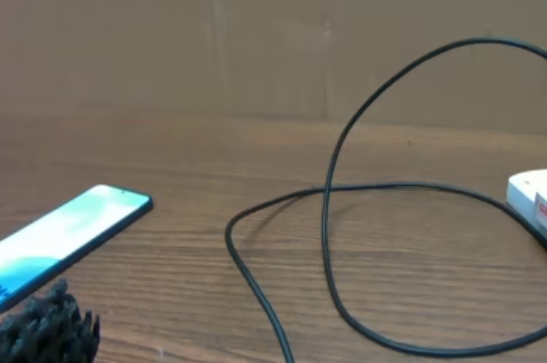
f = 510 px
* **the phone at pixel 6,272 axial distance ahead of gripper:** 23 centimetres
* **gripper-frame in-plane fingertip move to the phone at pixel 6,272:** 26 centimetres to the left / 18 centimetres down
